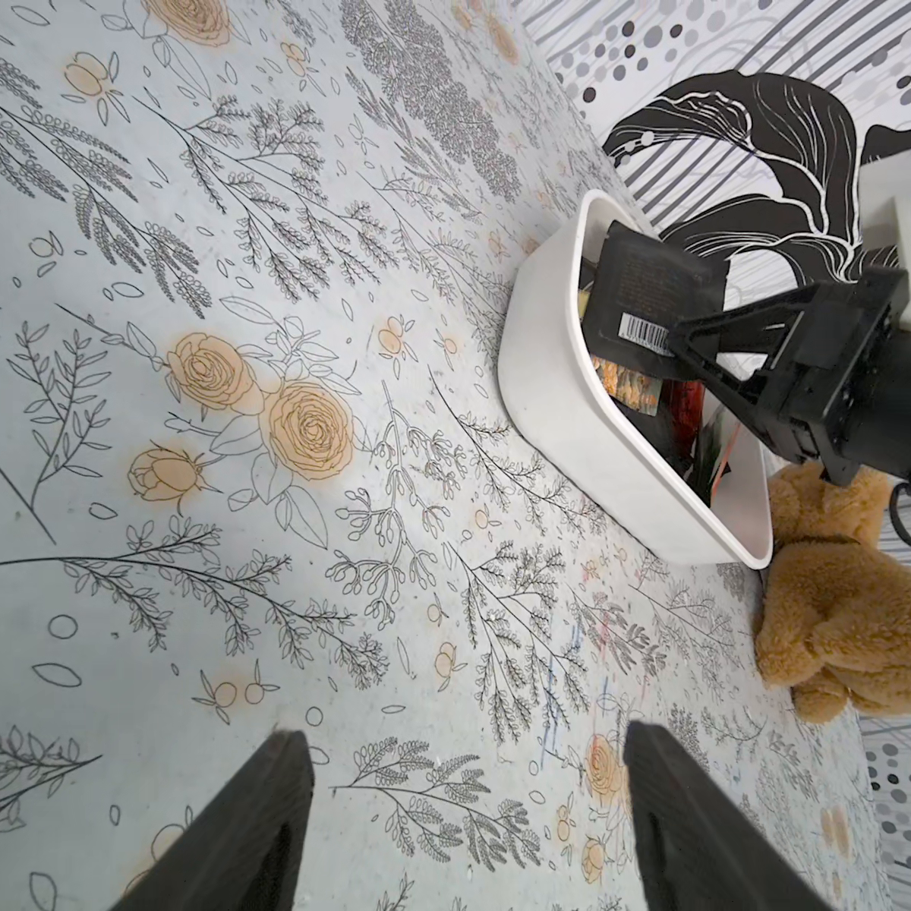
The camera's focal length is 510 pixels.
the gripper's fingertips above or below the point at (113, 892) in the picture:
Above.
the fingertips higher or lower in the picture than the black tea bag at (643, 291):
Lower.
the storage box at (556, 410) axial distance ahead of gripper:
190 mm.
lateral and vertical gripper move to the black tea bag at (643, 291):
Right by 112 mm; up by 33 mm.
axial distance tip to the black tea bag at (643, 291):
255 mm.
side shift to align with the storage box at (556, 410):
Right by 52 mm.
